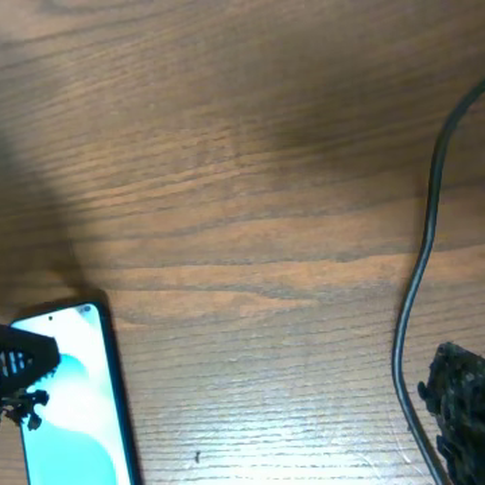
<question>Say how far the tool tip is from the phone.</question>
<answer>7.9 inches.</answer>
